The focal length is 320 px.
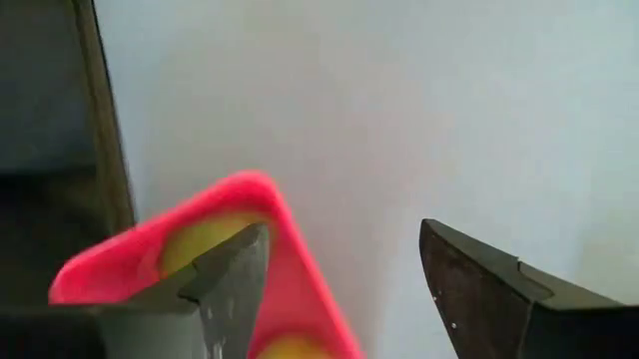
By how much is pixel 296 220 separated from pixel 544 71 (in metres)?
0.22

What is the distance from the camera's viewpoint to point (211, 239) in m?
0.19

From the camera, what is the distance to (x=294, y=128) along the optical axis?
246 millimetres

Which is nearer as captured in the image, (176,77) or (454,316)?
(454,316)

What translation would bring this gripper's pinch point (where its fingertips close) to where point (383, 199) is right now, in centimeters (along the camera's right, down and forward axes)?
(3.7, -0.4, 13.4)

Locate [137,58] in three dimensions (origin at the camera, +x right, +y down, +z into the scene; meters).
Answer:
(-0.142, -0.095, 0.249)

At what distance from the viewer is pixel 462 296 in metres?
0.09

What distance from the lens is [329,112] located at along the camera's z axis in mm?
246

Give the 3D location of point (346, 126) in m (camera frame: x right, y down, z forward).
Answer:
(0.020, -0.041, 0.246)

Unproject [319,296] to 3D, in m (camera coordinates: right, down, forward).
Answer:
(-0.001, 0.085, 0.235)

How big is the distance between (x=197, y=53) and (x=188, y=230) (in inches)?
5.68

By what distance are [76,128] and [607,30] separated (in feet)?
1.38

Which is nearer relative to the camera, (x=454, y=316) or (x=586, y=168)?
(x=454, y=316)

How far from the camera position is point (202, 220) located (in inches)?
7.24

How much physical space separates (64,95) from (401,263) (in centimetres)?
29.0

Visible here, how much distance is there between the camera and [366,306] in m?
0.24

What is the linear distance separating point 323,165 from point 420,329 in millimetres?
142

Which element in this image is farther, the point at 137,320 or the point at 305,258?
the point at 305,258

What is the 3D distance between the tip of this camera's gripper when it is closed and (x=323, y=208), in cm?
13.4

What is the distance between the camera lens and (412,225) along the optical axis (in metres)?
0.24

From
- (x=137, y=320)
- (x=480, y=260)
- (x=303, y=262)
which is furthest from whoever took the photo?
(x=303, y=262)

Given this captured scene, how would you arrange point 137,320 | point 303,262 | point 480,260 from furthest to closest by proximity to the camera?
point 303,262
point 480,260
point 137,320

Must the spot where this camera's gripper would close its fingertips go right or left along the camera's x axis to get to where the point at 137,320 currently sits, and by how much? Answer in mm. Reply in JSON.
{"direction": "left", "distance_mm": 34}

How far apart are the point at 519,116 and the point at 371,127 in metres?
0.11

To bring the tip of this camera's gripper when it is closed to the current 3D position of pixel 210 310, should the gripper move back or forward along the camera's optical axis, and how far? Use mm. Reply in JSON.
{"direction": "back", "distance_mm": 48}

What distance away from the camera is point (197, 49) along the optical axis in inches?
9.79

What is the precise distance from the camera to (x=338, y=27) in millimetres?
249
